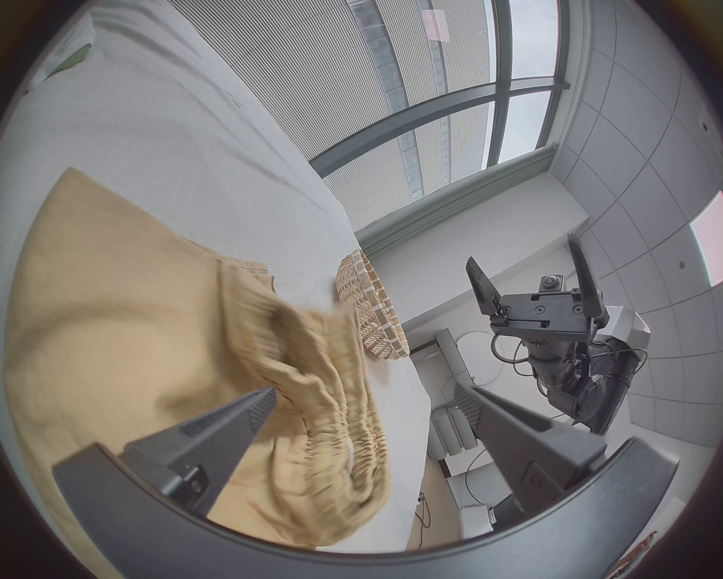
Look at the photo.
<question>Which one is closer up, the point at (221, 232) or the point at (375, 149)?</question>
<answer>The point at (221, 232)</answer>
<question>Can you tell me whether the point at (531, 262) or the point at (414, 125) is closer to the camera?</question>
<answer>The point at (414, 125)</answer>
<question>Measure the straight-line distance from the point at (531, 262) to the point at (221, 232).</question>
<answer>~282.2 cm</answer>
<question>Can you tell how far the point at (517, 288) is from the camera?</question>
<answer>~202.1 cm</answer>
